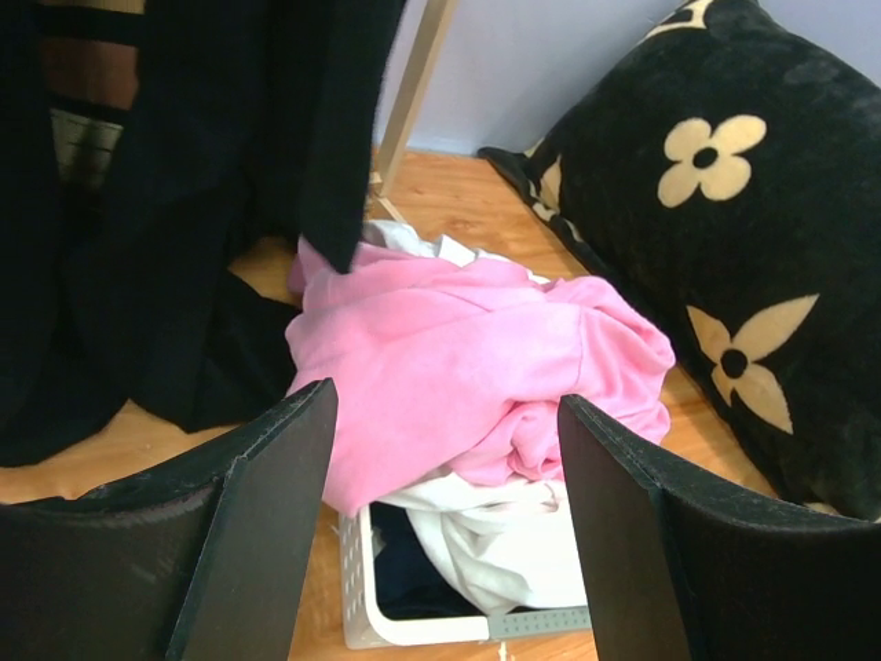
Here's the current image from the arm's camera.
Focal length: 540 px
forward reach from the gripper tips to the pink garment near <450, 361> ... 8.3 cm
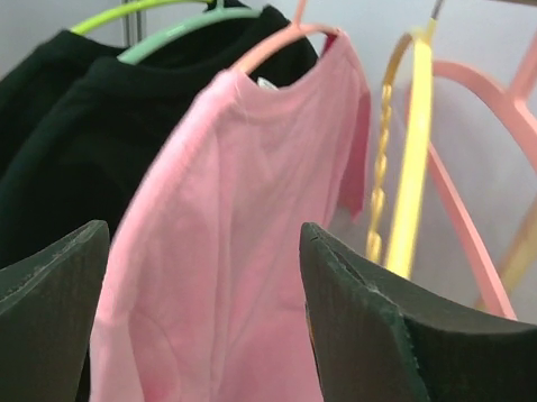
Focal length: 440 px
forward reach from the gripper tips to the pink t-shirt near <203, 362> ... 2.5 cm
